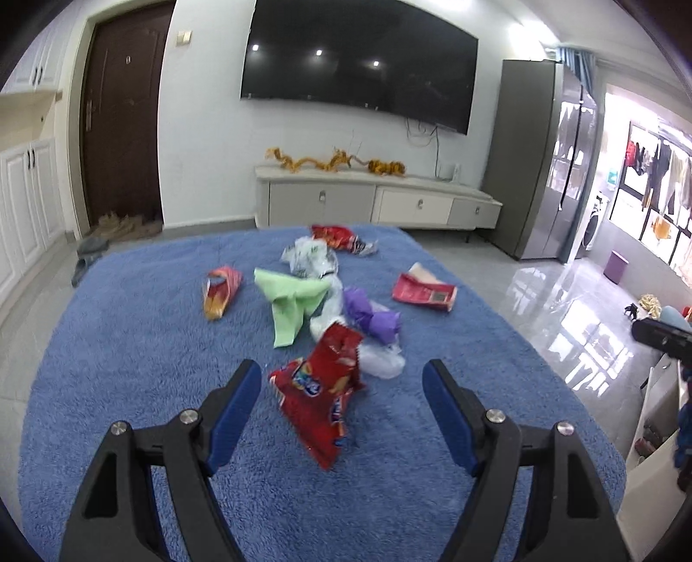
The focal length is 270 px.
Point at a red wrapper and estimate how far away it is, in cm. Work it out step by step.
Location: (337, 237)
Edges: (312, 231), (375, 246)
Size in pixels = √((375 - 312)² + (246 - 231)²) = 65 px
Actual size ≈ 10.0 cm
Distance from the camera = focal length · actual size / size in pixels = 270 · 10.0 / 65 = 41.5 cm
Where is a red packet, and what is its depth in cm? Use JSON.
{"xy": [436, 295], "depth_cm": 30.8}
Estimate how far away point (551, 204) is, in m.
1.53
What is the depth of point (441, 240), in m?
1.84
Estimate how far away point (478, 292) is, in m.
1.30
